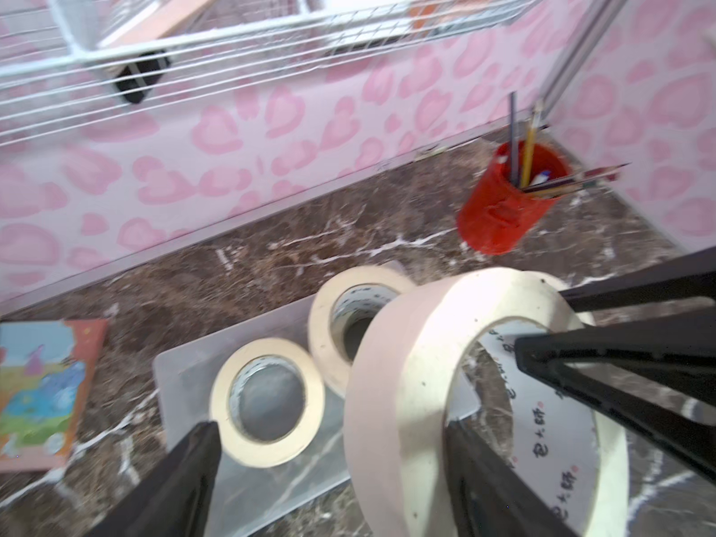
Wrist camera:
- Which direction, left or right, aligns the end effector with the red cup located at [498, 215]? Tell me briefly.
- It's right for the red cup located at [498, 215].
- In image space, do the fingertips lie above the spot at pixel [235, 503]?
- Yes.
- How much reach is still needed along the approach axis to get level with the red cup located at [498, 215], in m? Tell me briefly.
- 0.305 m more.
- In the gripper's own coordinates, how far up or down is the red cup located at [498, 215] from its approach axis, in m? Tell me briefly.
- Move the gripper 0.030 m down.
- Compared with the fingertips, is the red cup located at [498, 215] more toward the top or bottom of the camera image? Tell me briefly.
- The red cup located at [498, 215] is closer to the top edge than the fingertips.
